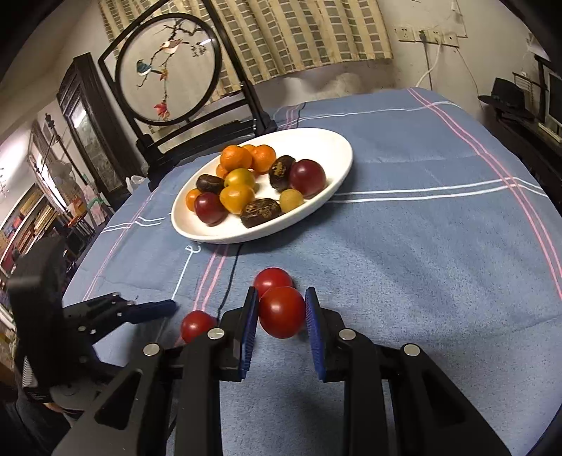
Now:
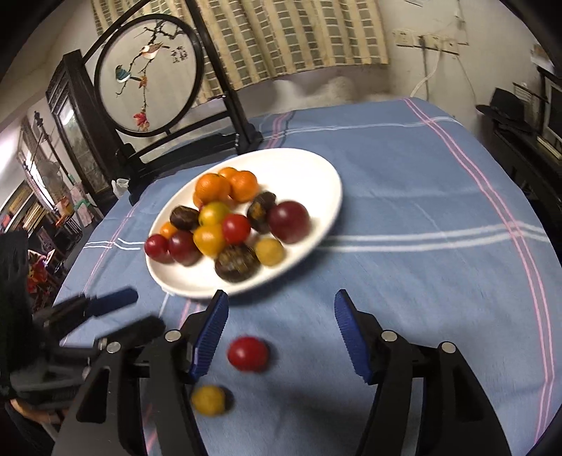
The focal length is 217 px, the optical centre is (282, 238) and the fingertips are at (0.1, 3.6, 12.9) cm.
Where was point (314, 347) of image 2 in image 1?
[337, 277]
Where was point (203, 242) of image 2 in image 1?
[229, 198]
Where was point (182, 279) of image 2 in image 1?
[207, 234]
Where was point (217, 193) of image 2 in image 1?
[241, 162]
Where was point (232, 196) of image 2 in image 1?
[253, 167]
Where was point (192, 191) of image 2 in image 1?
[216, 164]
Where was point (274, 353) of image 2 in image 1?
[298, 287]
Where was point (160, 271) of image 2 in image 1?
[187, 226]
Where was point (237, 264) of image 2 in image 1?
[262, 211]
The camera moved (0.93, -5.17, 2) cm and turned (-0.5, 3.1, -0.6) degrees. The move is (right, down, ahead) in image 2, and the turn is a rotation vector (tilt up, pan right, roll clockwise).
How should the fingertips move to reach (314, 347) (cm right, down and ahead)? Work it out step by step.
Match in image 1: (337, 277)
Lens distortion: too large to triangulate
Depth by eye ~ 14.7 cm
Right of the camera ~ 2.5 cm
Down from the camera ~ 8.2 cm
Offset = (right, down, depth) - fingertips = (2.5, 8.2, 14.7) - (0.1, 3.6, 12.9) = (2.4, 4.6, 1.8) cm
Between the fingers? no
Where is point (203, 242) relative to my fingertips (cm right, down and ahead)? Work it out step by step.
Match in image 1: (229, 198)
Lens distortion: small
Without the rotation = (229, 198) rotated by (0.5, -3.1, 0.6) degrees = (217, 195)
Shift in y = 195 - 242 = -47 px
Pixels from centre = 195 - 238 = -43 px
Depth = (focal length * move down - pixels from centre * move ahead) / shift = (217 * (-5.17) - (-43) * 2) / (-47) = (-1121.89 - (-86)) / (-47) = -1035.89 / (-47) = 22.0 cm
Right of the camera ~ -8.3 cm
Down from the camera ~ 0.4 cm
Offset = (right, down, depth) - fingertips = (-8.3, 0.4, 22.0) - (0.1, 3.6, 12.9) = (-8.4, -3.2, 9.1) cm
Between the fingers? no
